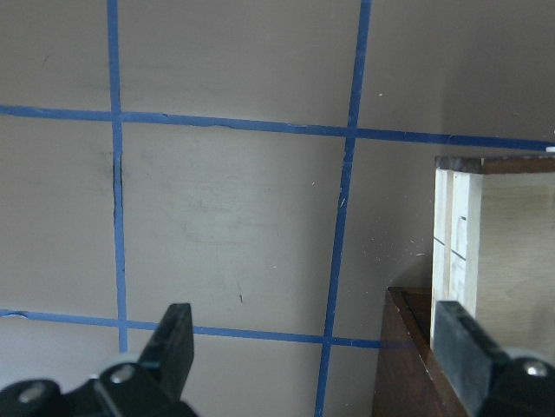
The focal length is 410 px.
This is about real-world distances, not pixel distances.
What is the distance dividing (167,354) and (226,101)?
1.067 feet

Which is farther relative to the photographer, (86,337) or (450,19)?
(86,337)

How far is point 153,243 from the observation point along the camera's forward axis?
0.444m

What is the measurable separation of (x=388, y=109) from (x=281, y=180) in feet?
0.419

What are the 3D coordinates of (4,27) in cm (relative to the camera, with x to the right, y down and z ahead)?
(-27.3, -17.6, 39.3)

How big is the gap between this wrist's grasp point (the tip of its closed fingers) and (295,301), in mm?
302

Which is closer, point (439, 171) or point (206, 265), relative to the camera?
point (439, 171)

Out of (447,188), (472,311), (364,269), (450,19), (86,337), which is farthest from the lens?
(86,337)

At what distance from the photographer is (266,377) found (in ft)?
1.575

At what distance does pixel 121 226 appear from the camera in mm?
440

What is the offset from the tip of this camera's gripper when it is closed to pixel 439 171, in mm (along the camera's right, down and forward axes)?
(105, -66, 145)

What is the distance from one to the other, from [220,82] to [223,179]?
0.319 ft

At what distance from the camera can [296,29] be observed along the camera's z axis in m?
0.385

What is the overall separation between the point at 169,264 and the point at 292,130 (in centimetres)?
19.9

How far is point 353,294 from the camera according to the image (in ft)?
1.474

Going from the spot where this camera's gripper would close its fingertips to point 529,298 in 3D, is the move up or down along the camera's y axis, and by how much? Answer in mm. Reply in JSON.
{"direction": "down", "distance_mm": 31}

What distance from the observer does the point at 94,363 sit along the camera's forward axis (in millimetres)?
484

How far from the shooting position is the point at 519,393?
86mm

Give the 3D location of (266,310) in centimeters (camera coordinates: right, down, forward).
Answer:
(-2.0, 11.6, 45.9)

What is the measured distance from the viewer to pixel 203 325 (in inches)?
18.35

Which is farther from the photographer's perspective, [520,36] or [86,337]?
[86,337]

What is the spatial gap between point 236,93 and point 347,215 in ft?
0.554

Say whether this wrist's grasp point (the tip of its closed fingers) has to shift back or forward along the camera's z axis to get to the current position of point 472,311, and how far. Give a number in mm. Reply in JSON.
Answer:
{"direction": "forward", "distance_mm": 110}

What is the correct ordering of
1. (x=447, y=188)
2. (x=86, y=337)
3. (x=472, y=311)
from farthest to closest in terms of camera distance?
(x=86, y=337)
(x=447, y=188)
(x=472, y=311)

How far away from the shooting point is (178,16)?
386 mm

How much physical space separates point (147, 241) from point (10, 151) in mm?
169

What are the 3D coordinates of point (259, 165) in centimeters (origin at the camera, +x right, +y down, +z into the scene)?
(-2.5, -4.3, 41.8)
